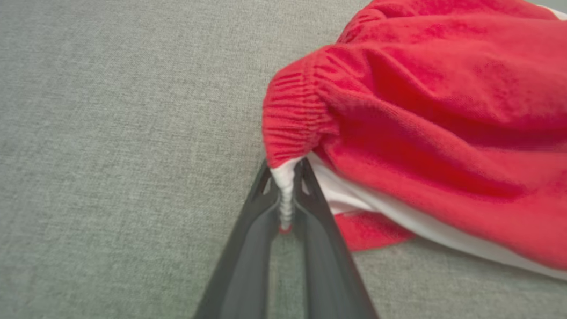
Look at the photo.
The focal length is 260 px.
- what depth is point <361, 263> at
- About 10.8 cm.
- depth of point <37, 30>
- About 15.7 cm.
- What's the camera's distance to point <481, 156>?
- About 9.7 cm.
